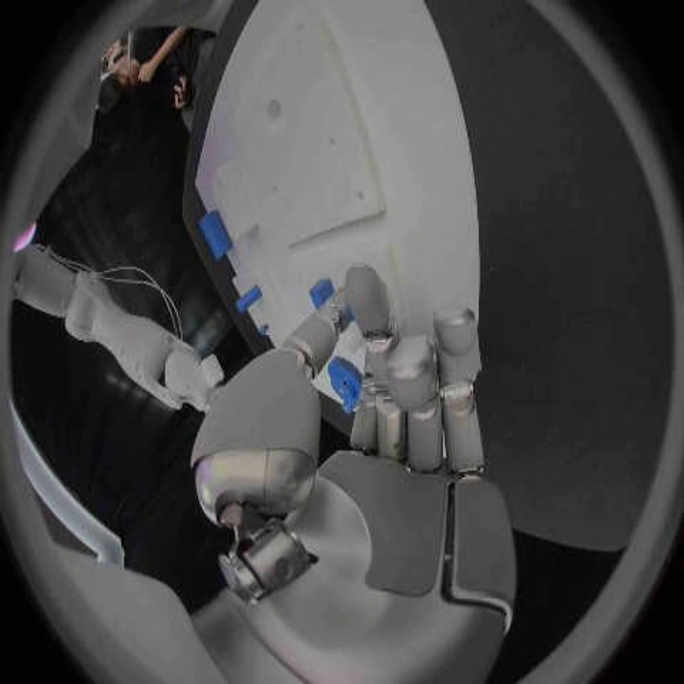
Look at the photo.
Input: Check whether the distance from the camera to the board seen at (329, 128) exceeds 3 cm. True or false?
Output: true
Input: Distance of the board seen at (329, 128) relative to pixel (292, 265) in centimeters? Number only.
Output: 11.9
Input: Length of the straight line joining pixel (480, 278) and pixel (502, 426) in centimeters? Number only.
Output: 11.5
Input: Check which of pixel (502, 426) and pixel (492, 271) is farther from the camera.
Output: pixel (502, 426)
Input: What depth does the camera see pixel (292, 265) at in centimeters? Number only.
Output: 18.7
